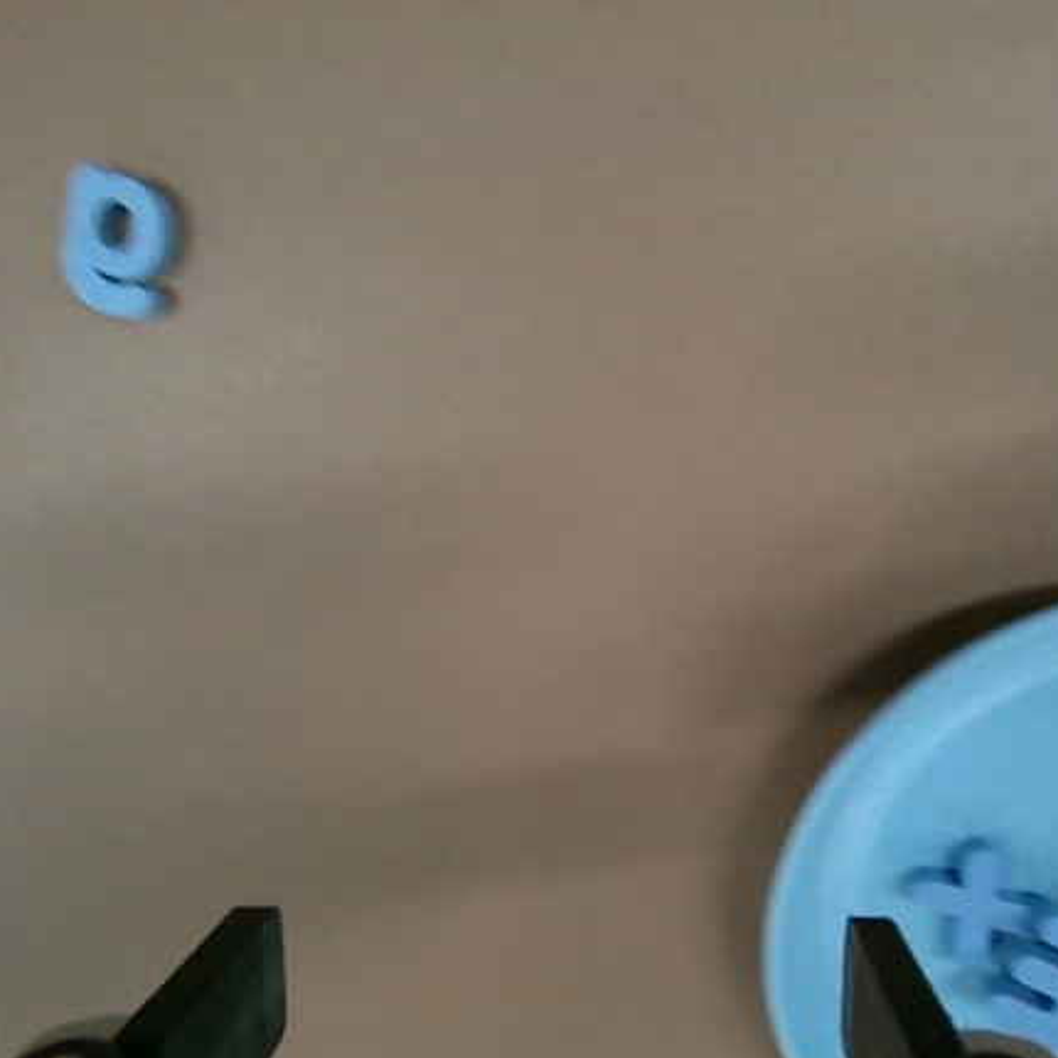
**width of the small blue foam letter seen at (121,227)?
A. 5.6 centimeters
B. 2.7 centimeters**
B. 2.7 centimeters

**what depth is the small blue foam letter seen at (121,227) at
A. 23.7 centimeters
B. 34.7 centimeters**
A. 23.7 centimeters

